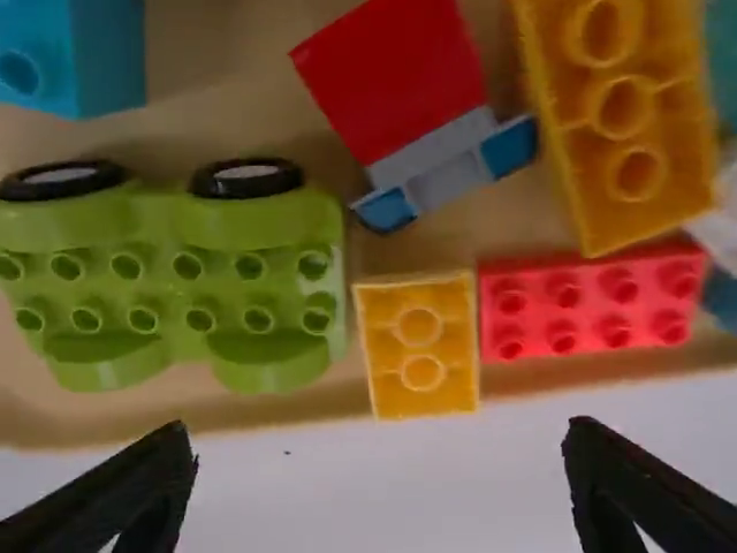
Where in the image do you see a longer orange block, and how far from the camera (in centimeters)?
[622,110], 9.9 centimeters

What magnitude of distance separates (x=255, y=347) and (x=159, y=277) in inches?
1.21

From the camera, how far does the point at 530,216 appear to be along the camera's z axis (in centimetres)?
13.0

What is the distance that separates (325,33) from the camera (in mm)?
86

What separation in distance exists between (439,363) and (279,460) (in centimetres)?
9.4

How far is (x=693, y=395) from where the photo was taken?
0.540ft

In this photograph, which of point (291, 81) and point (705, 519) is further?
point (291, 81)

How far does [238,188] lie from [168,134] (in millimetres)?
38

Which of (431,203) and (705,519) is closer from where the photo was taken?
(705,519)

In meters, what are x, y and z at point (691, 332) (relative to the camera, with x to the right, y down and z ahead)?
(0.101, 0.017, 0.144)

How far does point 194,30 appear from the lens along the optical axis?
4.42 inches

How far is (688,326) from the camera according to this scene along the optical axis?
13.4 centimetres

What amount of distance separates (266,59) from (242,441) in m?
0.140

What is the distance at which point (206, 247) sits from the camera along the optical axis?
107 millimetres

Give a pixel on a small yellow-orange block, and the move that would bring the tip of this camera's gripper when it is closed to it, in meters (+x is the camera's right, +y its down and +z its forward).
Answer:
[417,347], offset (0.011, -0.016, 0.033)

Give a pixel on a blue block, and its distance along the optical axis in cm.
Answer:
[81,59], 9.1 cm

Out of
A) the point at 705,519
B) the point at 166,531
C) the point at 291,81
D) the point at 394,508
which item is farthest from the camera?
the point at 394,508

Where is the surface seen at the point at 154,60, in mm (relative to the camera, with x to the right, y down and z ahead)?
(-58, -57, 116)

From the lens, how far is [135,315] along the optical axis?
0.122 meters

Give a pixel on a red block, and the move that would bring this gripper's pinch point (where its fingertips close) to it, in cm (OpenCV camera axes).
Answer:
(590, 302), offset (6.2, -2.8, 3.7)

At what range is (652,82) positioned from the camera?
0.095m
